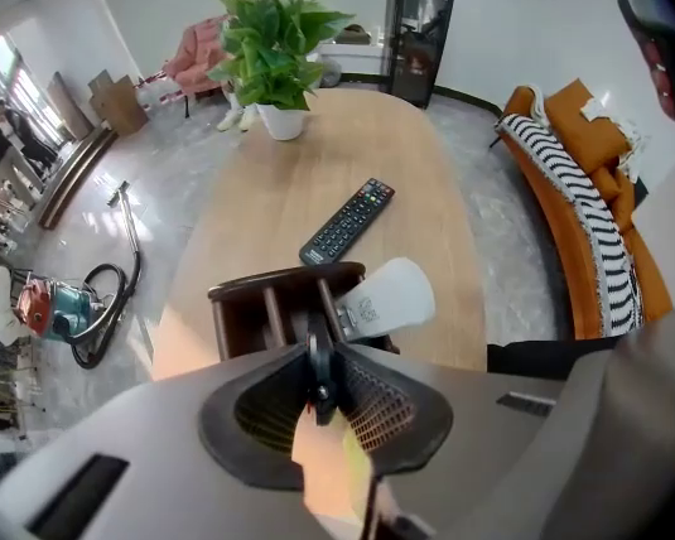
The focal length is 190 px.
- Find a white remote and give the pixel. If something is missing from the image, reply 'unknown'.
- (390, 297)
